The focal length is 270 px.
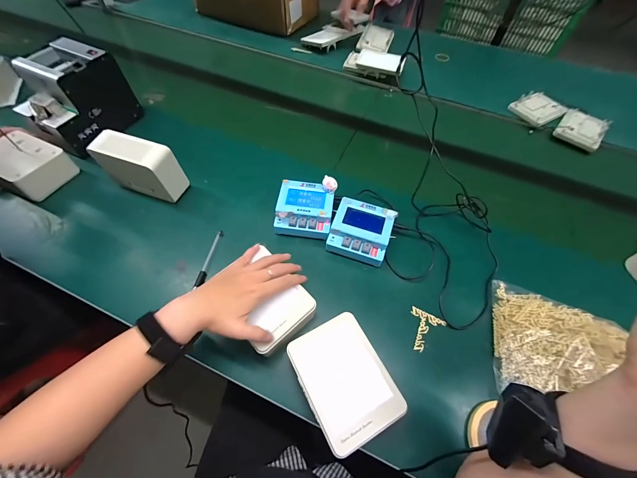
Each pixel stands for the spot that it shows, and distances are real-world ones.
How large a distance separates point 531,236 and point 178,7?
4.722 ft

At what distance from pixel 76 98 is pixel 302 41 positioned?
2.204ft

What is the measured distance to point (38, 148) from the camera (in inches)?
21.23

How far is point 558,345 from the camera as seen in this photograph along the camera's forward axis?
0.379m

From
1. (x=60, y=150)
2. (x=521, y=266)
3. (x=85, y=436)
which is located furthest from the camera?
(x=521, y=266)

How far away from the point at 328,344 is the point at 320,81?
83.0cm

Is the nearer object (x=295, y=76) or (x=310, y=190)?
(x=310, y=190)

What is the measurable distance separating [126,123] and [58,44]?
0.567 ft

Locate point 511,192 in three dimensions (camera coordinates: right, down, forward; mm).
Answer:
(436, -106, 617)

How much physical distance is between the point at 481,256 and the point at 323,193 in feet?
1.023

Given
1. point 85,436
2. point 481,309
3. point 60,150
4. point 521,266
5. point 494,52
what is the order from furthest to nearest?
point 494,52 → point 521,266 → point 60,150 → point 481,309 → point 85,436

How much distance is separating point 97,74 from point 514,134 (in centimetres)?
99.8

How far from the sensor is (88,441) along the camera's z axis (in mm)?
266

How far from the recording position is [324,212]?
1.594ft

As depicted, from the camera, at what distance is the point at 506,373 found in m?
0.390

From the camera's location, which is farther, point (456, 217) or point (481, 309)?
point (456, 217)

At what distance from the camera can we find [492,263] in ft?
1.604

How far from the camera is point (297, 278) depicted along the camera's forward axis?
0.405 m

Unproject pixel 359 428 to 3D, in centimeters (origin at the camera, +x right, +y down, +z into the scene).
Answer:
(4.8, 22.0, 31.8)

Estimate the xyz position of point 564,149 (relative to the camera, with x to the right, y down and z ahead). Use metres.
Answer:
(0.645, -0.235, 0.715)

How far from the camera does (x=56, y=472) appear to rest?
0.245 m

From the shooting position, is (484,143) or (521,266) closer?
(521,266)

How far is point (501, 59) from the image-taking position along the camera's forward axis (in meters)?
0.880
